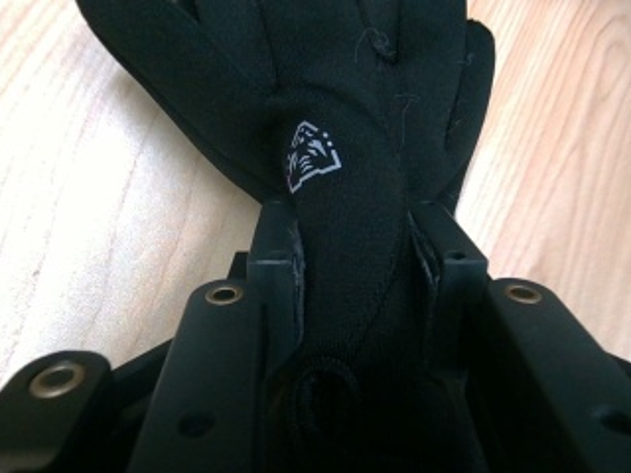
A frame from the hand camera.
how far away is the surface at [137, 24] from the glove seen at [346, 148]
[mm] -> 57 millimeters.
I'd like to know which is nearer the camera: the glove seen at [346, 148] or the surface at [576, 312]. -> The glove seen at [346, 148].
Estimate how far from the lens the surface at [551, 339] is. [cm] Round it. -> 6 centimeters.
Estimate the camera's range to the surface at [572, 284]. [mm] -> 140 millimeters.
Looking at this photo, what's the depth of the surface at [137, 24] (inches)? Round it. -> 4 inches.
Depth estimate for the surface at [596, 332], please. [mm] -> 138 millimeters.
